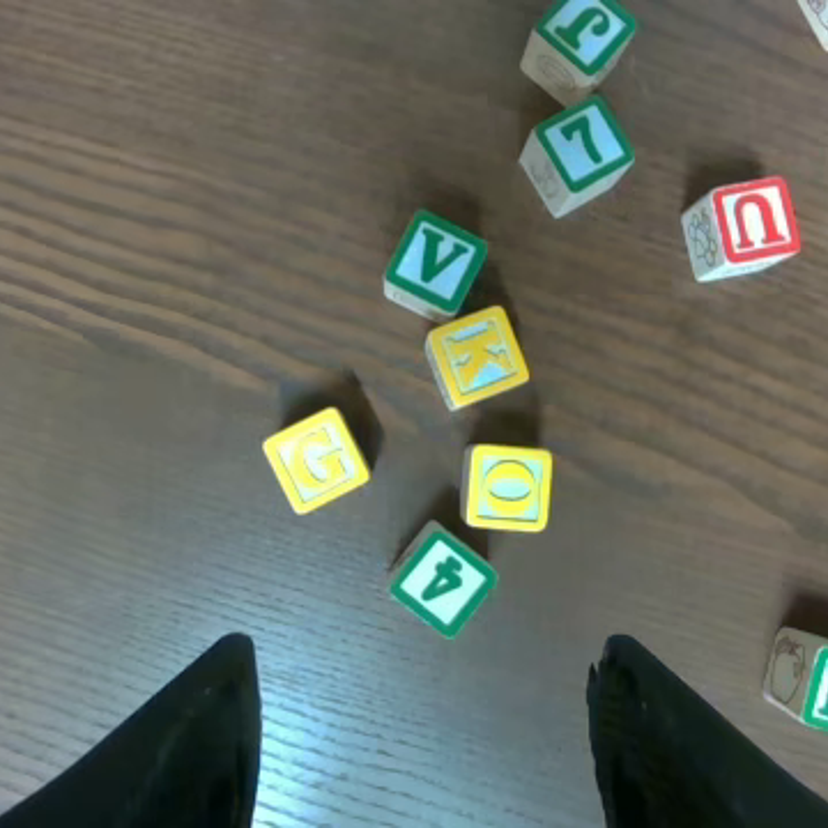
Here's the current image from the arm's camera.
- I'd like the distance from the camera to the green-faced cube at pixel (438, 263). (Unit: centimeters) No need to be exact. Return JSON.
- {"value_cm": 27}
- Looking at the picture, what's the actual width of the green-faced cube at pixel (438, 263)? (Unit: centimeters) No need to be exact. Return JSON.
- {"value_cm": 3}
